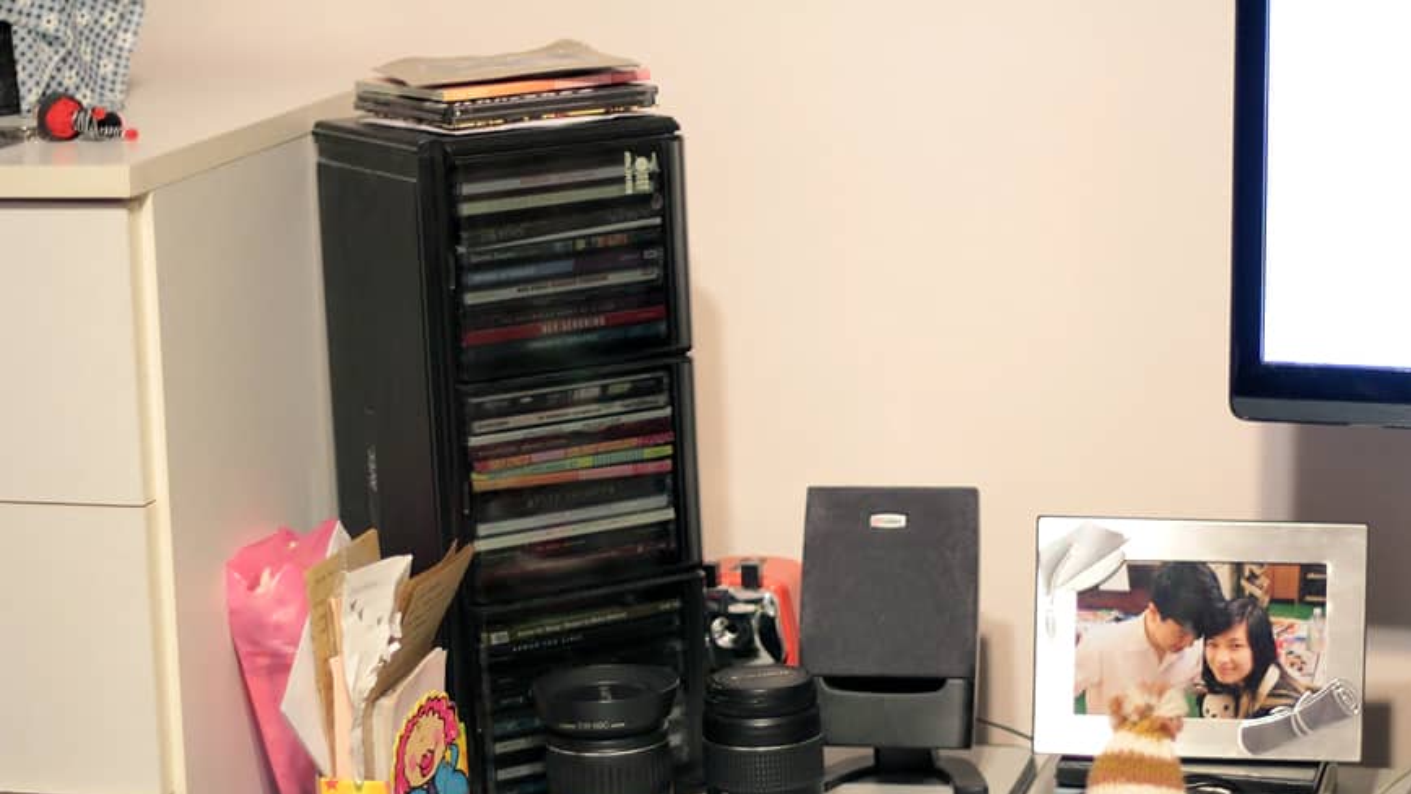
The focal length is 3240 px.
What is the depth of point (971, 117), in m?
2.195
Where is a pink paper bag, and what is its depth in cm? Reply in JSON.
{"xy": [275, 648], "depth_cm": 199.6}
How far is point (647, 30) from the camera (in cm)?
224.2
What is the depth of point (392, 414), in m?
2.045
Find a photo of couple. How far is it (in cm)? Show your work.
Pixel: (1202, 633)
Edge pixels: (1036, 614), (1364, 650)
Span in pixels = sqrt((1364 - 1036)^2 + (650 - 614)^2) = 330 px
True span: about 21.1 cm
Distance from the camera = focal length * true span / span in pixels = 3240 * 21.1 / 330 = 207.2 cm
